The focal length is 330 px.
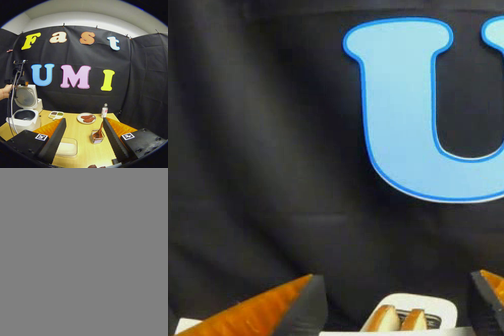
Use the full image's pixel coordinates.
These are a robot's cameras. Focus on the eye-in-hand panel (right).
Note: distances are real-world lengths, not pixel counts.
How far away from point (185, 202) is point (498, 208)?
22.10 inches

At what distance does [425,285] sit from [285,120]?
376 millimetres

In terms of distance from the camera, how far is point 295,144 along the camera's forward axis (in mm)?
505

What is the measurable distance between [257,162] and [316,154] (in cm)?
10.9

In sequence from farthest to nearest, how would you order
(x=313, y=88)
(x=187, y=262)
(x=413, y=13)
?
1. (x=187, y=262)
2. (x=313, y=88)
3. (x=413, y=13)

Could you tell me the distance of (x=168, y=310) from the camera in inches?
25.34

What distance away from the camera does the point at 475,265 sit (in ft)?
1.476

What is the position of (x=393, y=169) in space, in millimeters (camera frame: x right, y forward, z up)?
(81, 456, -3)

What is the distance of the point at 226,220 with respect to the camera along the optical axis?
0.584 meters

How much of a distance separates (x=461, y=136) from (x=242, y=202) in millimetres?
386

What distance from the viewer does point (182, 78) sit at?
55.1cm

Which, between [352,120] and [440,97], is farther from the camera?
[352,120]

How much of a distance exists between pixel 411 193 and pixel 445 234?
0.089 m

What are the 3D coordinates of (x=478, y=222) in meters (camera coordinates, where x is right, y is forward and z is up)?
(0.203, 0.432, -0.093)

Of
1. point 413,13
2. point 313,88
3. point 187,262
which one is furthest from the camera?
point 187,262

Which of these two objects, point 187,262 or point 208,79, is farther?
point 187,262

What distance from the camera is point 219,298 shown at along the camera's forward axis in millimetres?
638

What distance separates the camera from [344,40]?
1.434ft

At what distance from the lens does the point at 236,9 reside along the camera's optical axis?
491 mm

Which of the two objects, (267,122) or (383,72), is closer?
(383,72)

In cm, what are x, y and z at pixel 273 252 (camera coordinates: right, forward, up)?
(-11.8, 57.0, -17.6)

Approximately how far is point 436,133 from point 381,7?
22.1cm

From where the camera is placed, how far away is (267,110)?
50.9 centimetres
